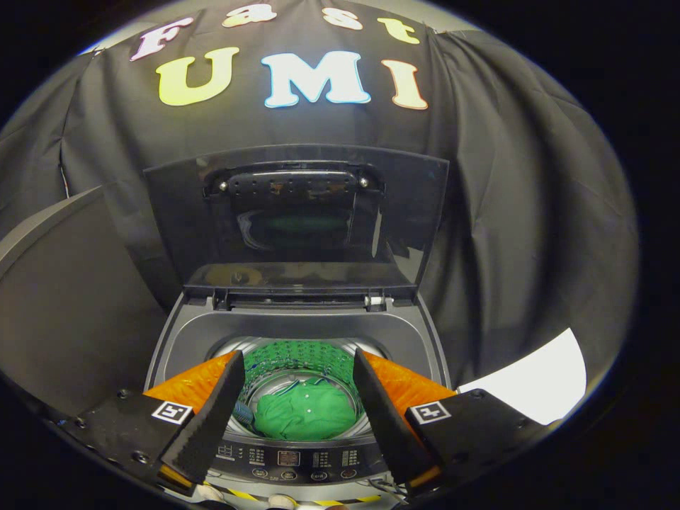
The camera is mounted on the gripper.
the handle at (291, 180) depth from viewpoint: 22.0 centimetres.
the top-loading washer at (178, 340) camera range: 23.0 centimetres.
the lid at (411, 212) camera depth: 26.2 centimetres.
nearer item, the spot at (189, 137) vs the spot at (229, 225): The spot at (229, 225).
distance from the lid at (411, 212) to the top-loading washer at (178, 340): 34.9 centimetres.
